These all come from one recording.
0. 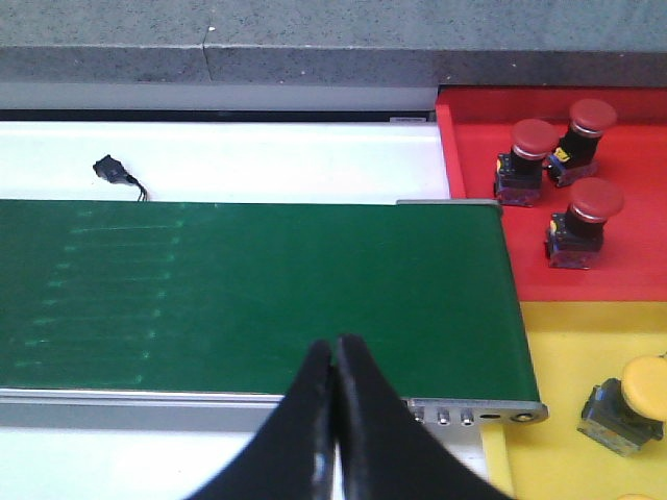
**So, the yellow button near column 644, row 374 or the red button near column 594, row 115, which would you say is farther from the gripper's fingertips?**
The red button.

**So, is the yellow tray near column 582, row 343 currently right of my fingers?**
Yes.

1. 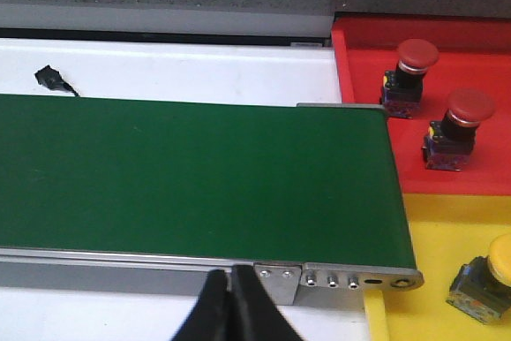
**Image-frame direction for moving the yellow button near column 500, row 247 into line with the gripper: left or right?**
Left.

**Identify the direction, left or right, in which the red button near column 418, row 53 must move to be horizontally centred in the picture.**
Left.

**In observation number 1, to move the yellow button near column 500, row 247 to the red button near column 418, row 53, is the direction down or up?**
Up.

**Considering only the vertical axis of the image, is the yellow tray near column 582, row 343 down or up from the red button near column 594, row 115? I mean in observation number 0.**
Down.

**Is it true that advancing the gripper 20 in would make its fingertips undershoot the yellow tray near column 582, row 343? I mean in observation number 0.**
No.

